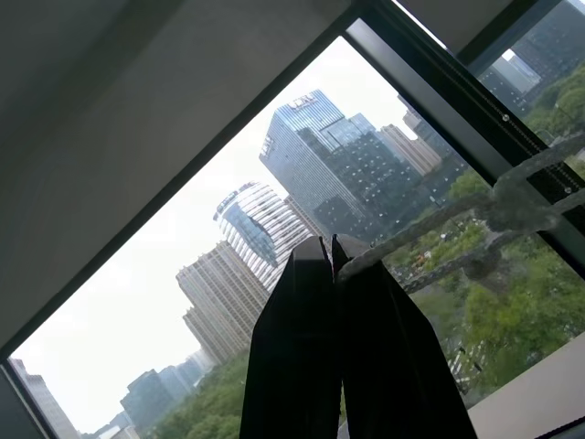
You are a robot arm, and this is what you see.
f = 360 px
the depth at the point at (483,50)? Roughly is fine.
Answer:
35 inches.
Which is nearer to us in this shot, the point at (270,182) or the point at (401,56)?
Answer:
The point at (401,56).
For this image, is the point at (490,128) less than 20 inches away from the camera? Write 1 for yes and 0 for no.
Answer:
0
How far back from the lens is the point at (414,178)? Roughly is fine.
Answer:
37 inches.
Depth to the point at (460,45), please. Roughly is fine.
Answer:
34 inches.
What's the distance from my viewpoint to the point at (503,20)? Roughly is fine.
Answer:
34 inches.
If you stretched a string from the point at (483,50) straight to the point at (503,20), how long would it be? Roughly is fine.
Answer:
3 inches.
